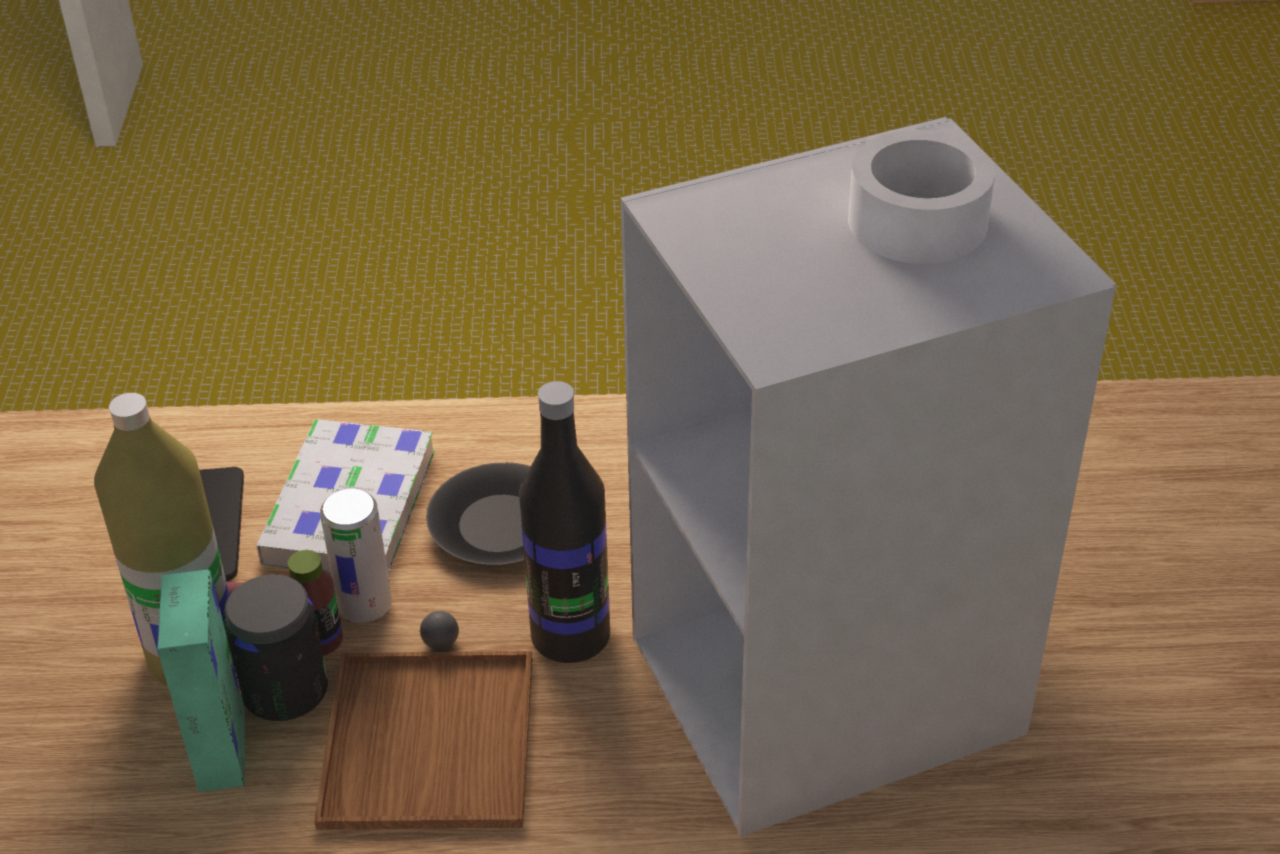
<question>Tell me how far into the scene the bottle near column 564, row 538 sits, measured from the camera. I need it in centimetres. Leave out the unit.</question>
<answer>161</answer>
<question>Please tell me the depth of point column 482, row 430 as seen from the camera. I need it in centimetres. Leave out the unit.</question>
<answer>197</answer>
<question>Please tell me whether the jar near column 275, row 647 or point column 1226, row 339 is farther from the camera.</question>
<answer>point column 1226, row 339</answer>
